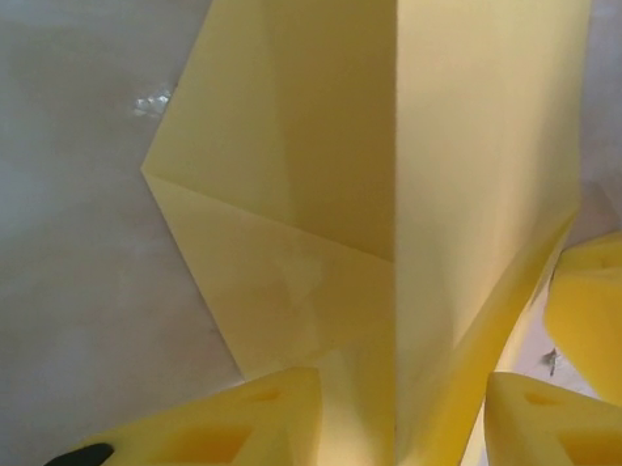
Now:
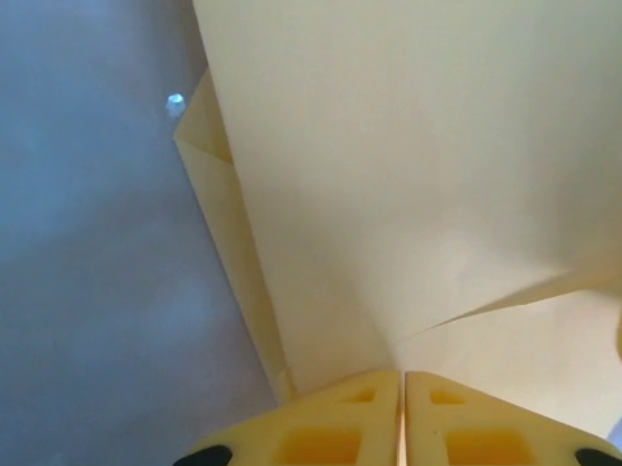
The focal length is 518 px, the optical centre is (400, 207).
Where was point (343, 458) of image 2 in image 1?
on the gripper
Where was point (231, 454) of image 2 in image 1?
on the gripper
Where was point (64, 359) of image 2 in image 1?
out of view
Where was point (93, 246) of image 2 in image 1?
out of view
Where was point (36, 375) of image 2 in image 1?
out of view
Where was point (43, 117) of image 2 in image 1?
out of view
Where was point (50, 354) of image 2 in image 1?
out of view
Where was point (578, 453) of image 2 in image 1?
on the gripper
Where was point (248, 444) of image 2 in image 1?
on the gripper
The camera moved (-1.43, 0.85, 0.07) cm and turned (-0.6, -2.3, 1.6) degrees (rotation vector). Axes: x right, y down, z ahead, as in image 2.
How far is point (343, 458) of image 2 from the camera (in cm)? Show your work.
Same point in image 1: it moves with the camera, so can't triangulate
Depth ≈ 7.2 cm
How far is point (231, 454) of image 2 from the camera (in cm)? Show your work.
Same point in image 1: it moves with the camera, so can't triangulate
Depth ≈ 6.3 cm
